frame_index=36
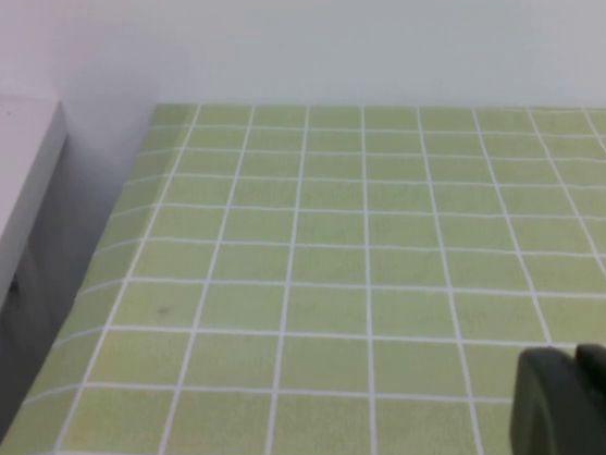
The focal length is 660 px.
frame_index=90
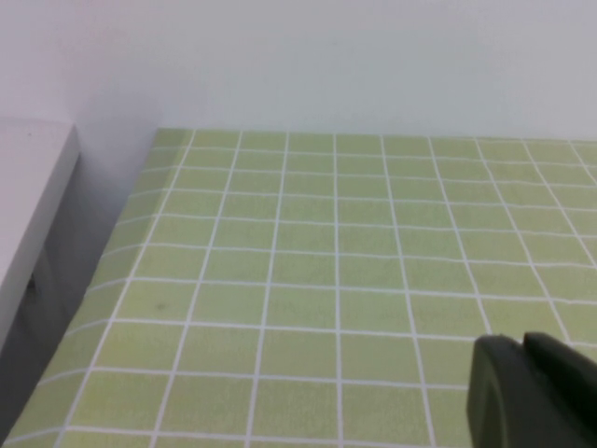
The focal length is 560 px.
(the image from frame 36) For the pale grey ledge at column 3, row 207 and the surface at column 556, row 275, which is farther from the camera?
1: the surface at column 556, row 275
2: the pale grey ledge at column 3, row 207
2
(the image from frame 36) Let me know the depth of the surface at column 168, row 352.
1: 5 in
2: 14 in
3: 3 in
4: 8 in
2
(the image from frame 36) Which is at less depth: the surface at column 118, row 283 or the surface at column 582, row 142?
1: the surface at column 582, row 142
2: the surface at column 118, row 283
2
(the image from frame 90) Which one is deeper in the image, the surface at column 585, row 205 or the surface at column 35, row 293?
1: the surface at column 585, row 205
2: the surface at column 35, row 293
2
